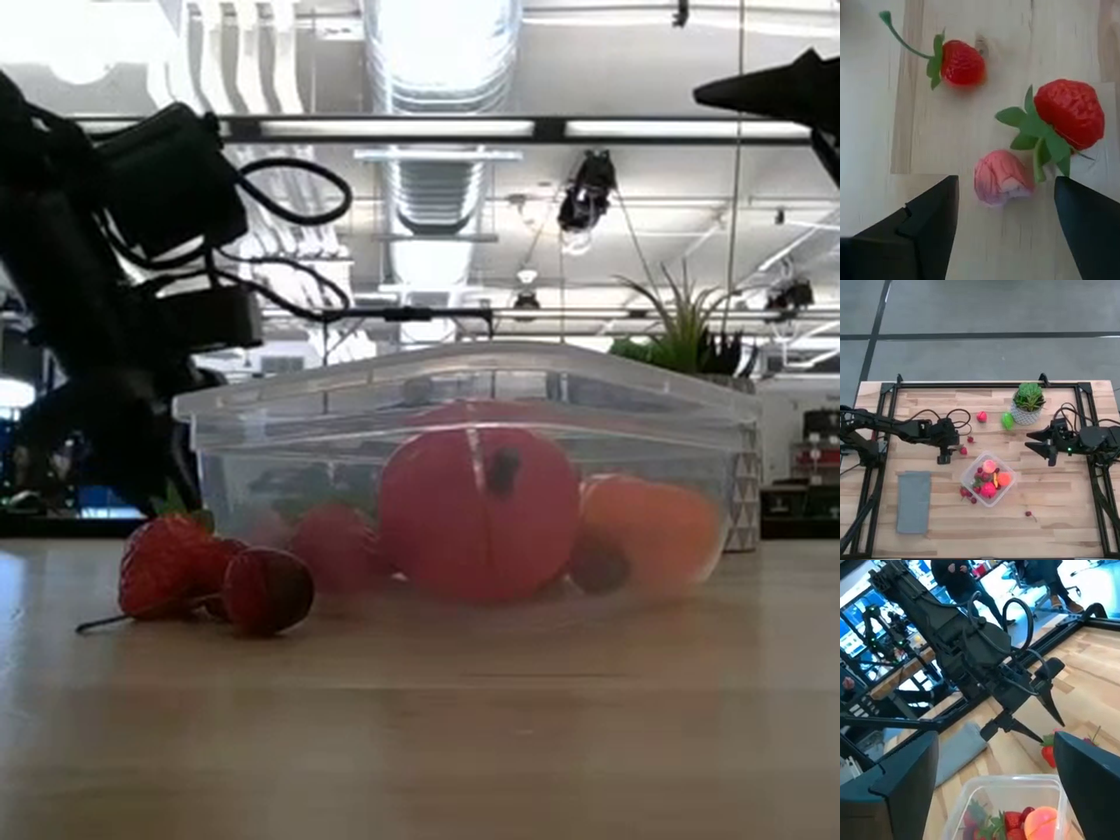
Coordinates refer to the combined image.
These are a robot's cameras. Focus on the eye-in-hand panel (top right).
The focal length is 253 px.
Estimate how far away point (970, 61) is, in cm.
12.5
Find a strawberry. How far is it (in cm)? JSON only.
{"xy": [1064, 115], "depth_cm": 9.9}
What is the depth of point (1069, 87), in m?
0.101
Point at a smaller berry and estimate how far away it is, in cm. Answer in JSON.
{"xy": [960, 64], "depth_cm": 12.2}
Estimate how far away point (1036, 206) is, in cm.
12.1
